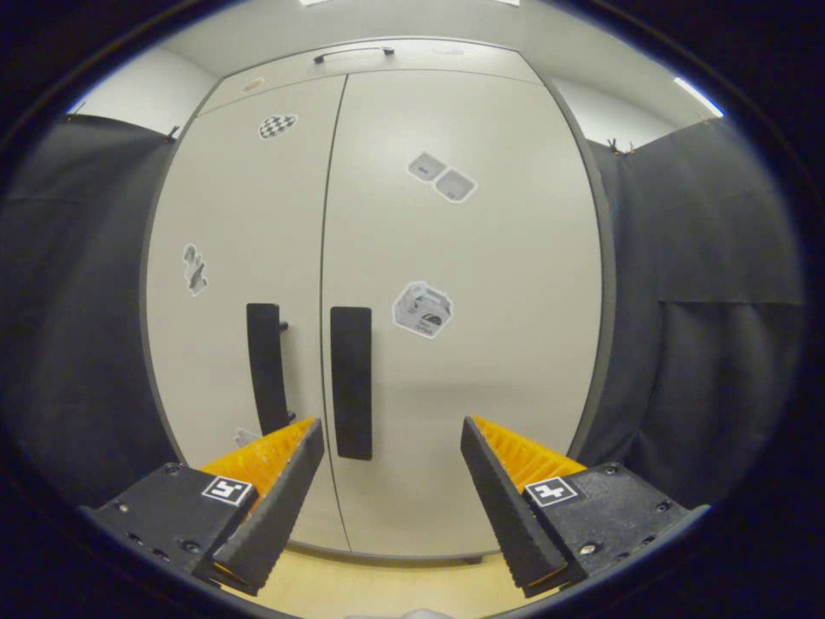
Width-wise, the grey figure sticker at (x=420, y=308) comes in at 4.6cm.
